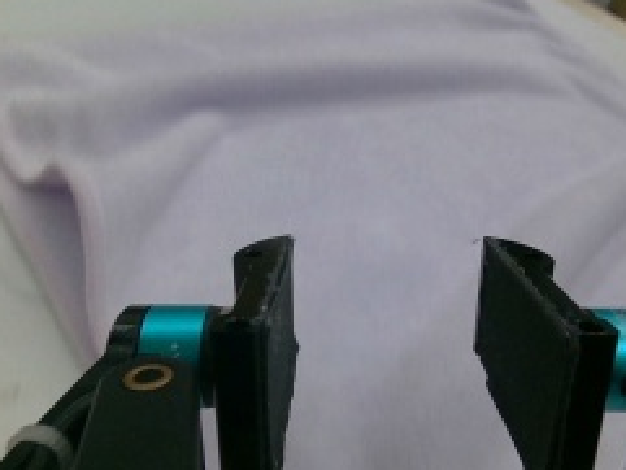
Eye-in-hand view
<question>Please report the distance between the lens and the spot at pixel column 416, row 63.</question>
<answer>13.5 in</answer>
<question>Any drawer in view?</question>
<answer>no</answer>
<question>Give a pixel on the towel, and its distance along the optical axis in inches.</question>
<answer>column 367, row 115, 11.4 in</answer>
